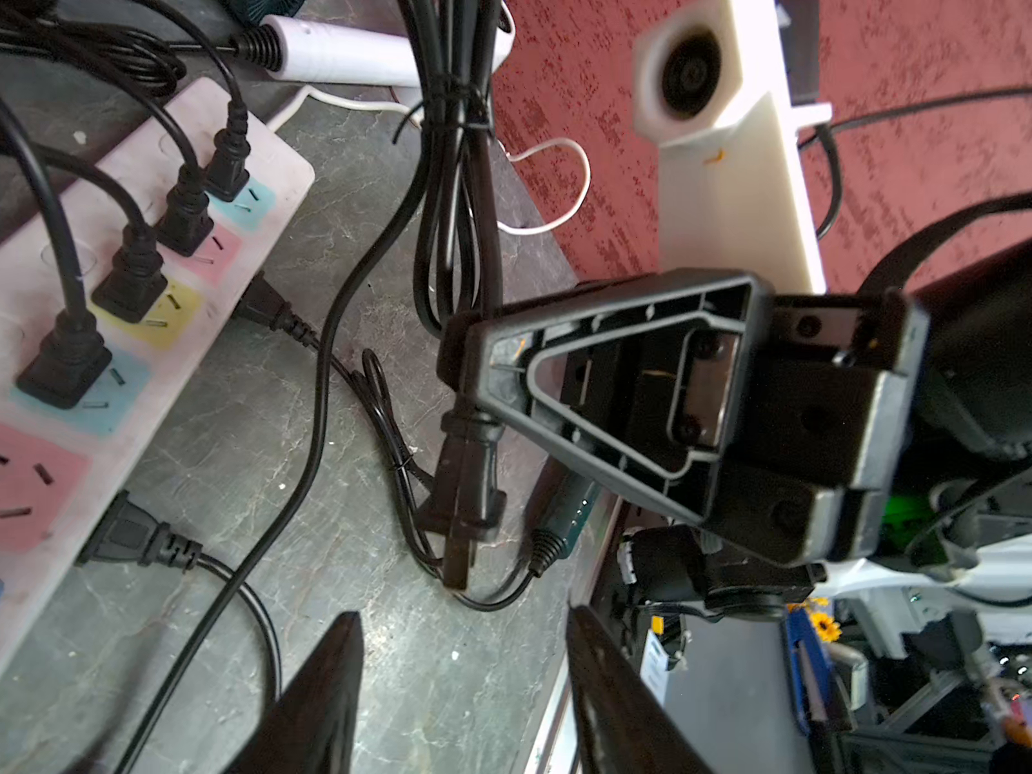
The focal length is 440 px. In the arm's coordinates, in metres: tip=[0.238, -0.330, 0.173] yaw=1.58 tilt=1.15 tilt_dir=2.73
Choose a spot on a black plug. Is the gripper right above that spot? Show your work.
Black plug: pixel (464, 496)
Going straight down, the gripper lands at: (232, 641)
Gap right in the image ≈ -0.008 m (measured parallel to the ground, though from here the point appears right of the landing spot)
Gap up in the image ≈ 0.025 m
Image right, in the arm's axes = (cos(yaw), sin(yaw)) = (cos(1.58), sin(1.58)) = (-0.009, 1.000)
Image up, in the arm's axes = (-sin(yaw), cos(yaw)) = (-1.000, -0.009)
Move = gap right · image right + gap up · image up = -0.008 · (-0.009, 1.000) + 0.025 · (-1.000, -0.009) = (-0.025, -0.008) m
Goal = tip + move = (0.238, -0.330) + (-0.025, -0.008) = (0.213, -0.338) m
Distance to move = √((-0.025)² + (-0.008)²) = 0.026 m
Lined up (within 0.02 m)? 0.026 ≥ 0.02, so no
